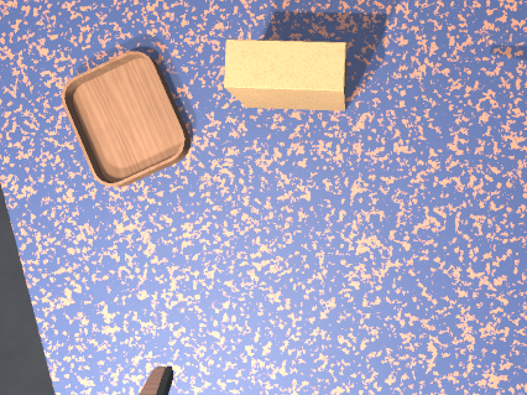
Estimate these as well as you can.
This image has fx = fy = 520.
Input: From the tips of the fingers, how far is it to the tray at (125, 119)?
[A] 42 cm
[B] 176 cm
[C] 86 cm
Output: [A]
Input: From the tips of the fingers, how far is it to the box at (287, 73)?
[A] 29 cm
[B] 49 cm
[C] 137 cm
[D] 82 cm
Output: [A]
